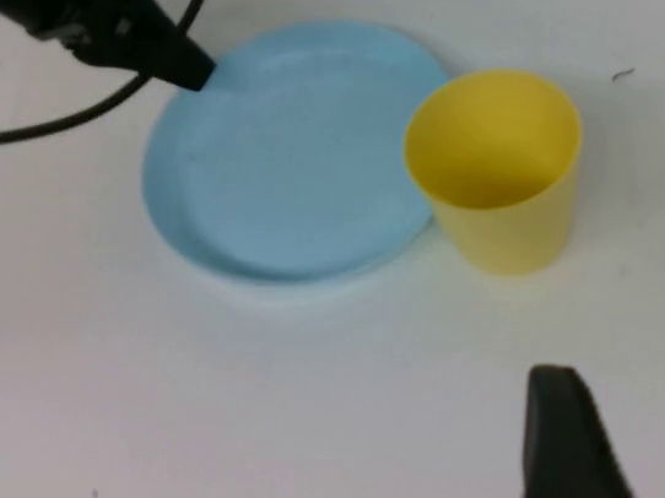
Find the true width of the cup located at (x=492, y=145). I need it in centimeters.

~7.5 cm

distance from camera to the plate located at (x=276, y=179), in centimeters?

~44.8 cm

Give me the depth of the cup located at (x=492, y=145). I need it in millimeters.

~377 mm

